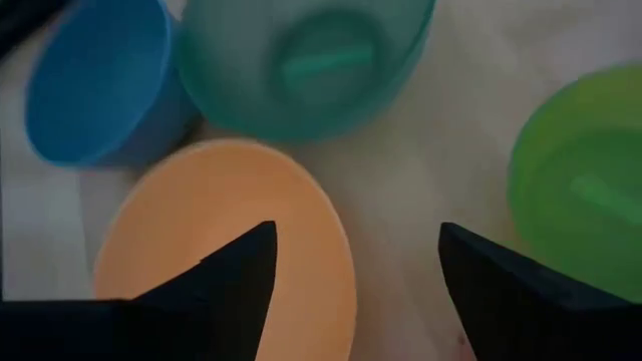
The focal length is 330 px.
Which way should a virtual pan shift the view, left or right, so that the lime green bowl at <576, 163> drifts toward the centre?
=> right
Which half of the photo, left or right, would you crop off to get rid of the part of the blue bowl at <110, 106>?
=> left
